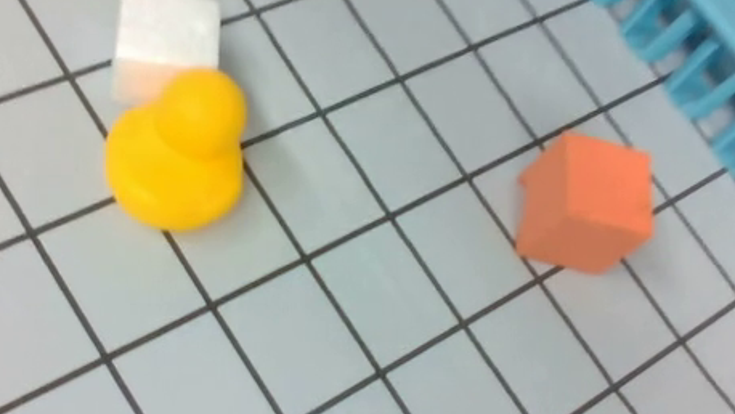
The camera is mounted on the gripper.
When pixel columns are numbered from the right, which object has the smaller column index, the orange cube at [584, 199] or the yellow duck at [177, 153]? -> the orange cube
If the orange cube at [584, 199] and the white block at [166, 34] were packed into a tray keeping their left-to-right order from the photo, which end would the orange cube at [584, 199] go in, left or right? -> right
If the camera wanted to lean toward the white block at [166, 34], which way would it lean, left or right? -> left
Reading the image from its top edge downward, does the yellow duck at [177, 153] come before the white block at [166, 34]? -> no
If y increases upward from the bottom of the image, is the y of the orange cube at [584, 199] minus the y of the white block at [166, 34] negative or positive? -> negative
